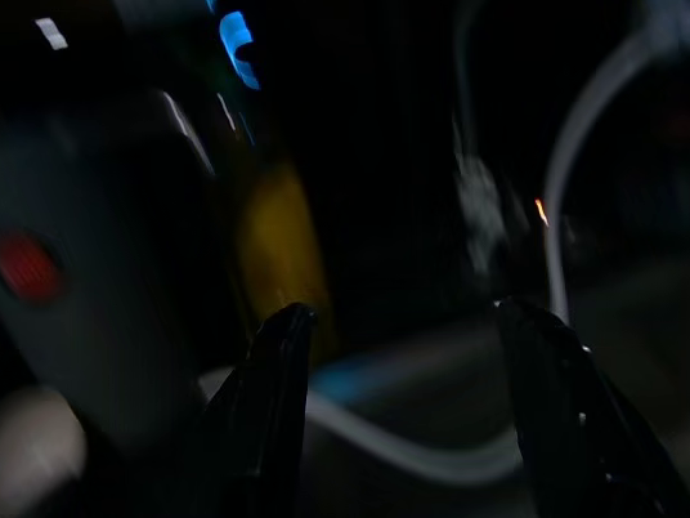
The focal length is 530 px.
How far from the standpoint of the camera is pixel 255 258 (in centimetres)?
42.6

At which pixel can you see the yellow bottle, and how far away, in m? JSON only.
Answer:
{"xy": [274, 240], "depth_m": 0.427}

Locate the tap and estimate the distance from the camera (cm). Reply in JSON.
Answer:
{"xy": [485, 214], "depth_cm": 44.2}

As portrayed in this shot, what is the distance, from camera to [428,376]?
1.416 ft

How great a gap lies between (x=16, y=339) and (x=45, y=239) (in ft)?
0.226

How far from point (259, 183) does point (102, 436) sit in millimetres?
210

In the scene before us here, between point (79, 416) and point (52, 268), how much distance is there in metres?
0.102

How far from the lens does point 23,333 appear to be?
0.337 metres

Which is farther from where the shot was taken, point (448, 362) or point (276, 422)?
point (448, 362)

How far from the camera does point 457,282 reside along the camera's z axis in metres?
0.457

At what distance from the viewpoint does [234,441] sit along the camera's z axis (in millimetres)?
69

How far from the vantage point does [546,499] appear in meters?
0.079

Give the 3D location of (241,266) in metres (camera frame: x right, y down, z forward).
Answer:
(-0.083, 0.006, 0.424)

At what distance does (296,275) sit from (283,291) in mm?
17

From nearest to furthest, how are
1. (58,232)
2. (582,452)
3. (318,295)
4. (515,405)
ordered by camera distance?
(582,452) < (515,405) < (58,232) < (318,295)

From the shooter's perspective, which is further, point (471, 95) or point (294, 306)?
point (471, 95)

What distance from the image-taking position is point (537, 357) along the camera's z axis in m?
0.086

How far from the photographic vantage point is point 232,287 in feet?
1.398

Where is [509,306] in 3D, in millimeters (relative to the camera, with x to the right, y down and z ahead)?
(33, 9, 104)
